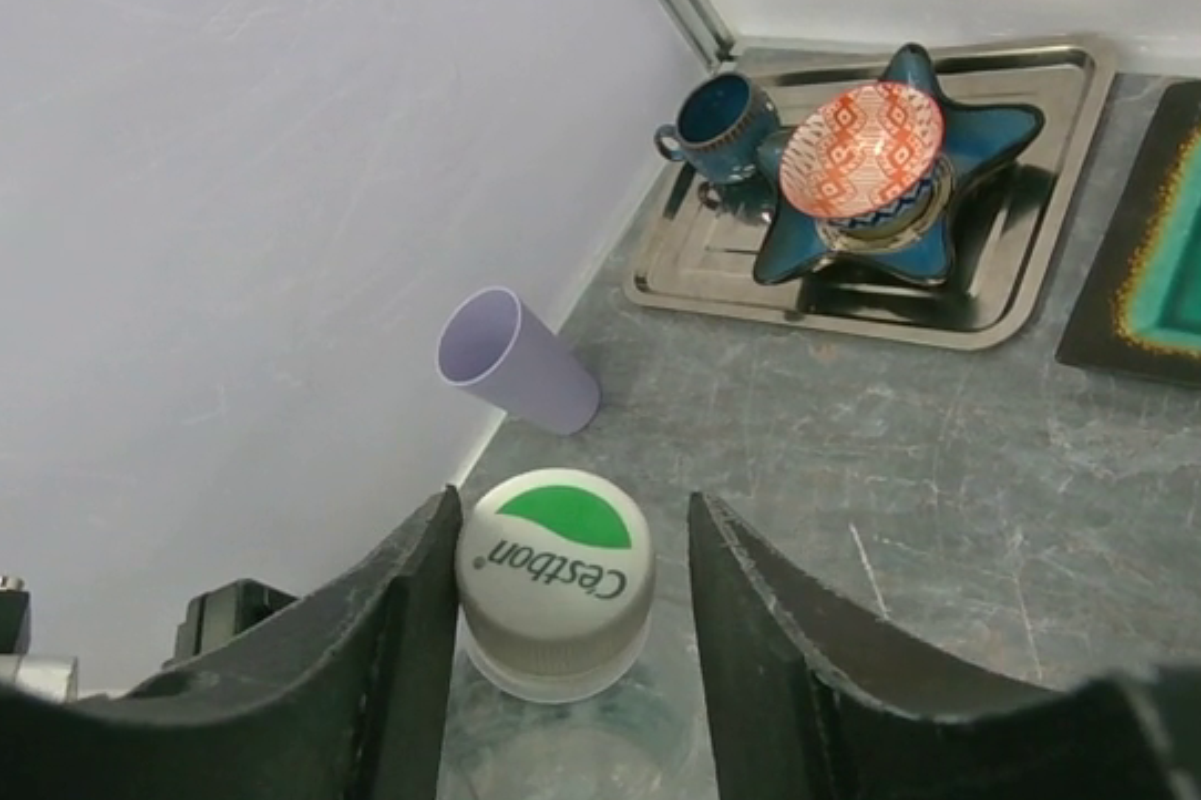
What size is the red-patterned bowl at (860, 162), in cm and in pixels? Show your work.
True size ≈ 11.3 cm
Edge pixels: (783, 155), (938, 155)
Size in the image = 938 - 783 = 155 px
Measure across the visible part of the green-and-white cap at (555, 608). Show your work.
True size ≈ 3.7 cm
Edge pixels: (555, 470), (555, 701)
Size in the image = 701 - 470 = 231 px
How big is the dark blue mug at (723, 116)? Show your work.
True size ≈ 8.3 cm
Edge pixels: (696, 169), (744, 79)
Size in the image = sqrt((744 - 696)^2 + (169 - 79)^2) = 102 px
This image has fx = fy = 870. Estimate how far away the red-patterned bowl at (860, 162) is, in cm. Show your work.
Distance from the camera = focal length * true size / size in the image = 870 * 11.3 / 155 = 63.4 cm
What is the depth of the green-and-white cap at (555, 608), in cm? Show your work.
Distance from the camera = focal length * true size / size in the image = 870 * 3.7 / 231 = 13.9 cm
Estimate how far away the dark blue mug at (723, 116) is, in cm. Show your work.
Distance from the camera = focal length * true size / size in the image = 870 * 8.3 / 102 = 70.8 cm
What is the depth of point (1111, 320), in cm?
50.6
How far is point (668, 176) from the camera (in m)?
0.819
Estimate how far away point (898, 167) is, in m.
0.619
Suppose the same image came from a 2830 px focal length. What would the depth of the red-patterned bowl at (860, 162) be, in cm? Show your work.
Distance from the camera = focal length * true size / size in the image = 2830 * 11.3 / 155 = 206.3 cm
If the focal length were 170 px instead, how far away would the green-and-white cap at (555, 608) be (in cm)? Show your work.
Distance from the camera = focal length * true size / size in the image = 170 * 3.7 / 231 = 2.7 cm
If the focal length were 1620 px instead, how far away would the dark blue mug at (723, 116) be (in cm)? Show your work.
Distance from the camera = focal length * true size / size in the image = 1620 * 8.3 / 102 = 131.8 cm
